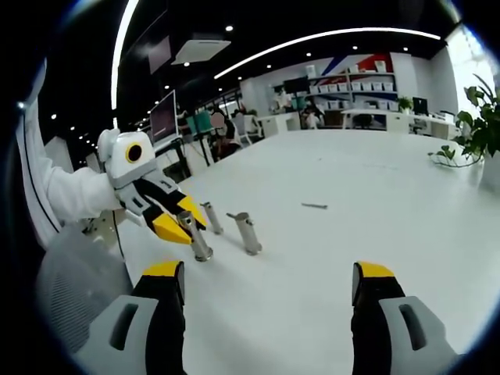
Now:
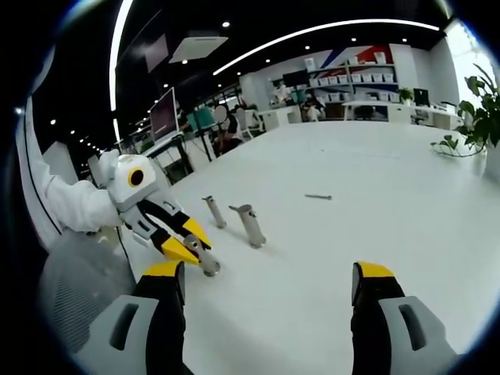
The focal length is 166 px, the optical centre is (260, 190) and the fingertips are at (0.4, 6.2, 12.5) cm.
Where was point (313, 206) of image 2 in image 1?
[309, 214]
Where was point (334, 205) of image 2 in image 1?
[330, 214]
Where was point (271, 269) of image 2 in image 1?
[267, 276]
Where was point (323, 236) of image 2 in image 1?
[318, 244]
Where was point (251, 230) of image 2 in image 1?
[248, 237]
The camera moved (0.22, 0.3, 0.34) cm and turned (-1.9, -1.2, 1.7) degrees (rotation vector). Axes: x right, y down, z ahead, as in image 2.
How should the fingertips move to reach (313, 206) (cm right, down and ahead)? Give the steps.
In image 1: (309, 214)
Lens distortion: small
With the camera's turn undone = (309, 214) rotated by (1.9, 1.2, -1.7) degrees = (313, 207)
Parallax in y = 207 - 206 = 1 px, too small to triangulate
Depth ≈ 27.9 cm
Right of the camera ≈ 9.2 cm
Down from the camera ≈ 2.7 cm
From the fingertips = (right, down, depth) - fingertips = (9.2, 2.7, 27.9) - (0.4, 6.2, 12.5) = (8.8, -3.5, 15.4) cm
Between the fingers? no
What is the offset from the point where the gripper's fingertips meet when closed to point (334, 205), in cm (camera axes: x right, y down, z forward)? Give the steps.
In image 1: (330, 214)
Lens distortion: small
With the camera's turn undone = (330, 214) rotated by (1.9, 1.2, -1.7) degrees = (334, 206)
Parallax in y = 206 - 205 = 1 px, too small to triangulate
Depth ≈ 26.2 cm
Right of the camera ≈ 12.6 cm
Down from the camera ≈ 2.6 cm
From the fingertips = (right, down, depth) - fingertips = (12.6, 2.6, 26.2) - (0.4, 6.2, 12.5) = (12.2, -3.6, 13.7) cm
Between the fingers? no
